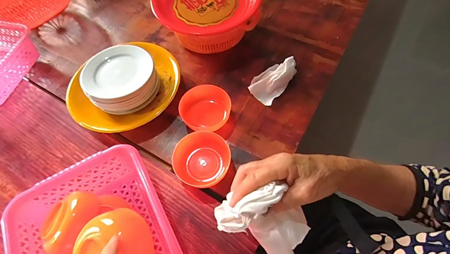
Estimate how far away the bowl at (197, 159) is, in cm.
44.4
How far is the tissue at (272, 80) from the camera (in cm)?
52.1
